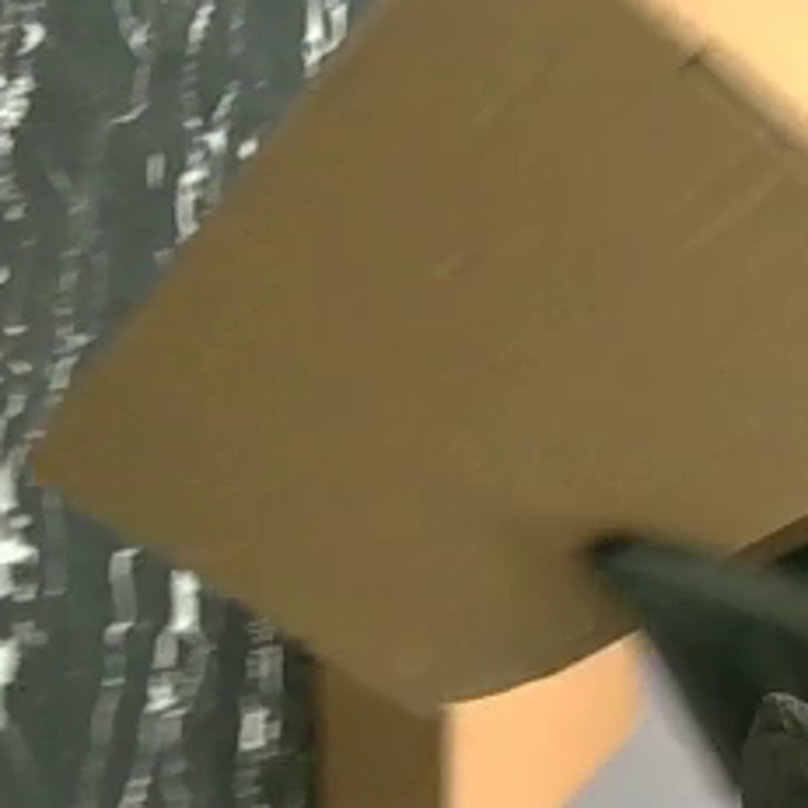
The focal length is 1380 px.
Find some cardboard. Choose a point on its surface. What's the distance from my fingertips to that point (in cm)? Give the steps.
Where the fingertips would meet: at (328, 726), depth ≈ 14.9 cm
Cardboard: at (617, 243), depth ≈ 24.1 cm
Forward = object depth − fingertip depth = 24.1 − 14.9 = 9.2 cm
Right of the fingertips ≈ 5.0 cm
Down from the fingertips ≈ -7.3 cm
Total distance = √(forward² + right² + down²) = √(9.2² + 5.0² + (-7.3)²) = 12.8 cm
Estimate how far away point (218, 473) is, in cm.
32.2
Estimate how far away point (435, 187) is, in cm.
24.4
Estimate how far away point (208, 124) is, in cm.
47.4
